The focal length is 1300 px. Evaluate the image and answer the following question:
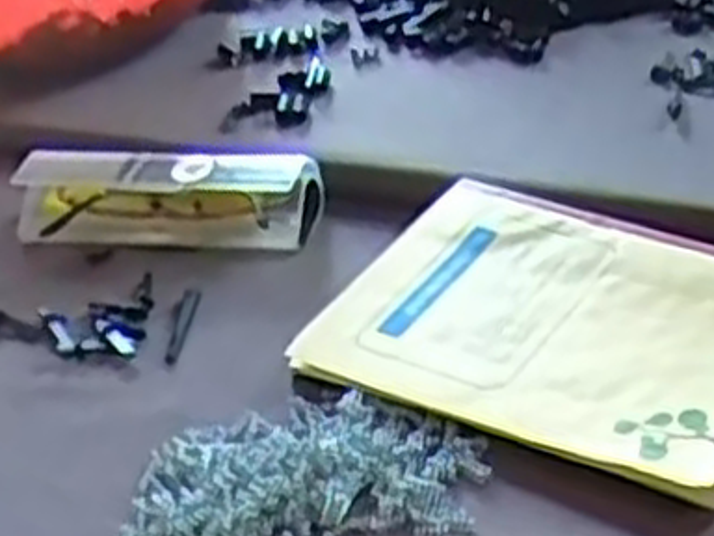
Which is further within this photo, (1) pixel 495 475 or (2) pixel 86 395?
(2) pixel 86 395

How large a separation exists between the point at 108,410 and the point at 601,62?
35.4 centimetres

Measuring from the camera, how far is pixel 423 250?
2.029 ft

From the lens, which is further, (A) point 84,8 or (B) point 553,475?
(A) point 84,8

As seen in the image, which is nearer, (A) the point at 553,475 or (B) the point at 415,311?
(A) the point at 553,475

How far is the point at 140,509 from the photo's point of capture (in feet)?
1.729

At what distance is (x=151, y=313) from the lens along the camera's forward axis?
0.647 m

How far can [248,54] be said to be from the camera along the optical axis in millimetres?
836

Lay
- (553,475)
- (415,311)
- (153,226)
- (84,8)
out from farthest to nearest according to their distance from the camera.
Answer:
(84,8) > (153,226) > (415,311) > (553,475)

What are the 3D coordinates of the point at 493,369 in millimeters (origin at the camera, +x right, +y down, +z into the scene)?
(58, 43, 547)

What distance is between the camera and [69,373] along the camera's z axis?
0.622 m

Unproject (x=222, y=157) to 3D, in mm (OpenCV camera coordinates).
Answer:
(-67, -57, 702)

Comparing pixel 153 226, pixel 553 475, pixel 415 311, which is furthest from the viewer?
pixel 153 226

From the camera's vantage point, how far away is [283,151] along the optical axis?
70.6 cm

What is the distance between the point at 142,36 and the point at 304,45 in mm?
97

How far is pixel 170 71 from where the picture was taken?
0.838m

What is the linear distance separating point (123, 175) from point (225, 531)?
10.08 inches

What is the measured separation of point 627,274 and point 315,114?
9.65 inches

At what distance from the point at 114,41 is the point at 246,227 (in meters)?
0.217

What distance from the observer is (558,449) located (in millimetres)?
497

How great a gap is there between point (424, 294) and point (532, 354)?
2.80 inches

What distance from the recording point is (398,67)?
0.814 meters

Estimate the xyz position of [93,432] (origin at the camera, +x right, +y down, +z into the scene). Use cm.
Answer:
(-10.9, 7.1, 58.0)
